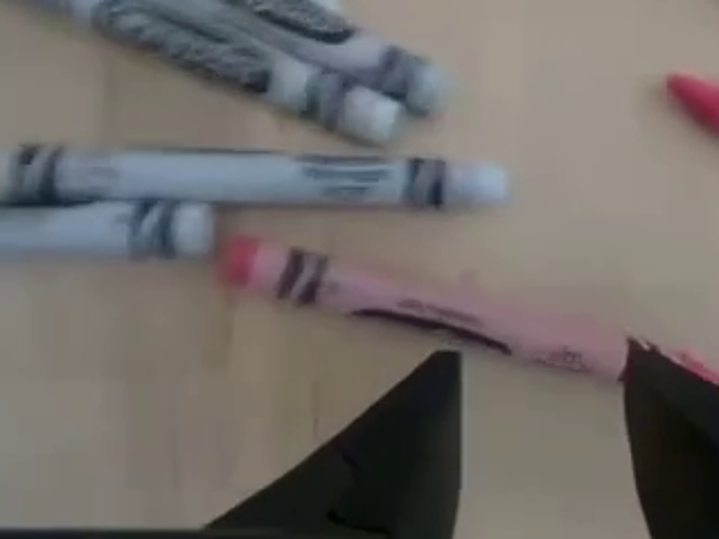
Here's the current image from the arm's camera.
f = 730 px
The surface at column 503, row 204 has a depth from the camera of 12.8 centimeters.
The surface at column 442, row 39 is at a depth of 12.8 centimeters.
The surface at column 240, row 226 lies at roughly 12.7 centimeters from the camera.
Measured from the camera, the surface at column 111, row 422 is 12.6 centimeters away.
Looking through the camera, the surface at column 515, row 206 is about 12.8 centimeters away.
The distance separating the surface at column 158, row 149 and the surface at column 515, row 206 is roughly 6.0 centimeters.
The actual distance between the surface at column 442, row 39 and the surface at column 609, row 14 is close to 3.2 centimeters.
